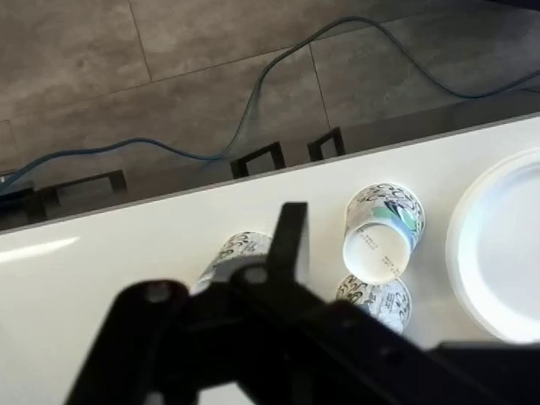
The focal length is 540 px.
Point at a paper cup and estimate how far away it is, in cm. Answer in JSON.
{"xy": [382, 300], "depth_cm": 59.1}
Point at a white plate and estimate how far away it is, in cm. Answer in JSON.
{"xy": [534, 291], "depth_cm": 58.6}
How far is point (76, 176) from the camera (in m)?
1.605
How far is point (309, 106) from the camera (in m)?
1.466
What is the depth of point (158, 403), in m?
0.084
